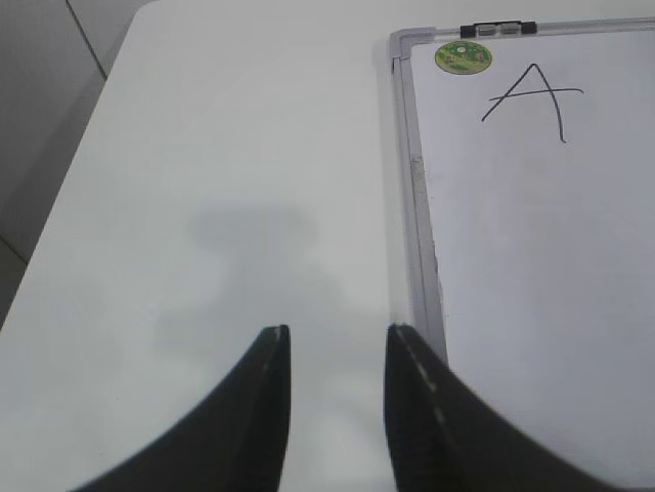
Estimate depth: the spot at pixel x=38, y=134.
66.6 centimetres
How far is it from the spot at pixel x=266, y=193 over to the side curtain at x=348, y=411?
The camera can't see the side curtain from here.
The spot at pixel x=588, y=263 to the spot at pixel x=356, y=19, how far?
40.8 centimetres
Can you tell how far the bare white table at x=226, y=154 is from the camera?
50.4 centimetres
